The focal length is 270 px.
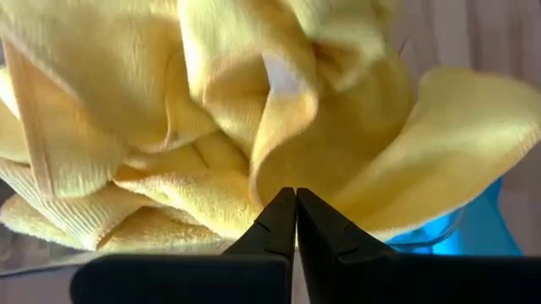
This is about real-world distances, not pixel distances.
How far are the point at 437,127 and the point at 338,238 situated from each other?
111 millimetres

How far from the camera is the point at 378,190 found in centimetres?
13.7

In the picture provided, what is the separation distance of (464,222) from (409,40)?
0.188m

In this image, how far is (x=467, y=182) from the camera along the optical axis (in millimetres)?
130

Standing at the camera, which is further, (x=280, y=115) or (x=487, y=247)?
(x=487, y=247)

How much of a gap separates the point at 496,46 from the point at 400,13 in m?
0.112

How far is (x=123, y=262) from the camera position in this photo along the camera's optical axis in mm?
34

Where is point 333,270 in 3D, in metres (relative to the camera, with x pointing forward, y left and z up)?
(0.061, -0.014, -0.026)

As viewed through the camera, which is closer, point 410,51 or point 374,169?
point 374,169

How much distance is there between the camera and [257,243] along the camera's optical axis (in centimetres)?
6.2

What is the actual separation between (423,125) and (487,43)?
0.235 metres

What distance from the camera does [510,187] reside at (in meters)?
0.253

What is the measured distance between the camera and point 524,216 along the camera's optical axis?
248 mm

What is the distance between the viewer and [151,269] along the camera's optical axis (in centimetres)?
3.4

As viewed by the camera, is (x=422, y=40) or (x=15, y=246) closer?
(x=15, y=246)

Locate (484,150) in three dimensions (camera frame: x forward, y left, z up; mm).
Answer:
(134, -105, 2)

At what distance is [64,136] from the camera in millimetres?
114
